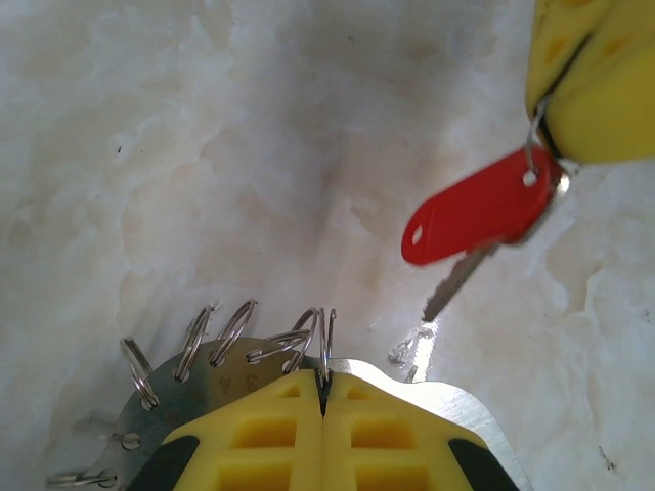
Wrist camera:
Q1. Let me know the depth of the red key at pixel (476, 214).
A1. The camera's distance to the red key at pixel (476, 214) comes out to 9.5 centimetres.

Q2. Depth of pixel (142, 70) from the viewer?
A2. Pixel (142, 70) is at a depth of 16.4 centimetres.

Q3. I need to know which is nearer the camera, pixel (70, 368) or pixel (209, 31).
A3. Looking at pixel (70, 368) and pixel (209, 31), the camera sits closer to pixel (70, 368).

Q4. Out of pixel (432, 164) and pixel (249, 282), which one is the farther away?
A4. Depth comparison of pixel (432, 164) and pixel (249, 282): the farther is pixel (432, 164).

